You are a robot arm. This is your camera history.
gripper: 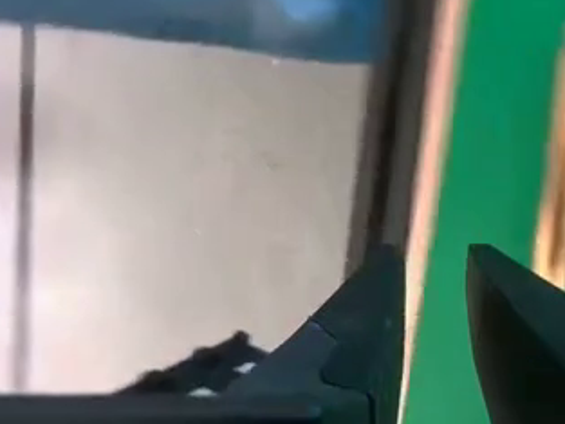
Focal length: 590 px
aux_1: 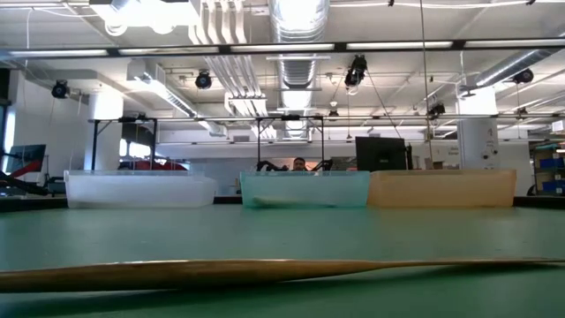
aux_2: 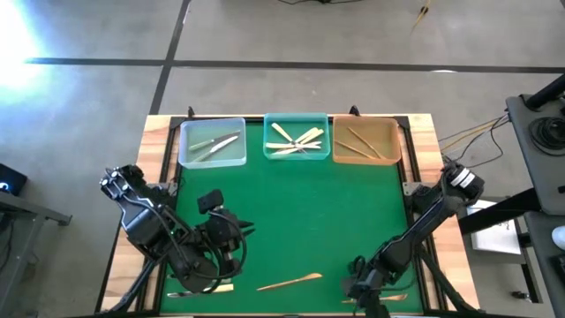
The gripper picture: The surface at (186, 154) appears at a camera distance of 1.37 meters.
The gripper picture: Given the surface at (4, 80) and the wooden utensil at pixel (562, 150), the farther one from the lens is the surface at (4, 80).
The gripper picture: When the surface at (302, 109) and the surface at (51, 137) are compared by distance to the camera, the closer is the surface at (302, 109).
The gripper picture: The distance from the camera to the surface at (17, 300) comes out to 1.93 meters.
